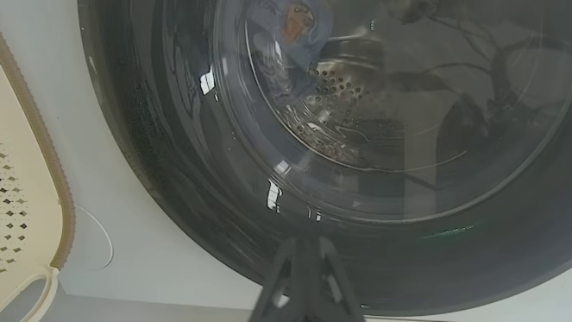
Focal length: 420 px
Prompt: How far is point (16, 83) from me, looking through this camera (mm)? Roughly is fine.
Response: around 392 millimetres

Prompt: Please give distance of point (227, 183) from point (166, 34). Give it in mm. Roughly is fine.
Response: around 138 millimetres

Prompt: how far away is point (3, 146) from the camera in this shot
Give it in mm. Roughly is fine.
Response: around 419 millimetres

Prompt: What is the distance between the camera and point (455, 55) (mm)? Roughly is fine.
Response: around 343 millimetres

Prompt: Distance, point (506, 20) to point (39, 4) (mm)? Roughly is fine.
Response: around 388 millimetres

